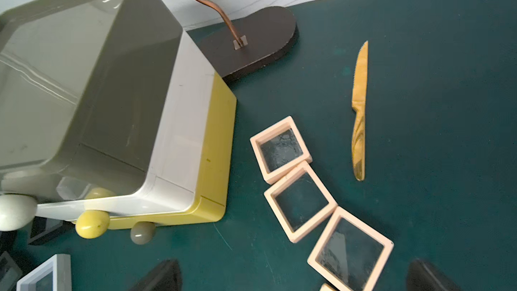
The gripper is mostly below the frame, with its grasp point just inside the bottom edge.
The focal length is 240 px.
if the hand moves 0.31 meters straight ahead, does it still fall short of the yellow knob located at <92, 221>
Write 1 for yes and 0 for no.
0
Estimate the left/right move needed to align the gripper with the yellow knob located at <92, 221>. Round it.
left by 21 centimeters
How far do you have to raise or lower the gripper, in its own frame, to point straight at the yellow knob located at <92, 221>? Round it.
down by 10 centimeters
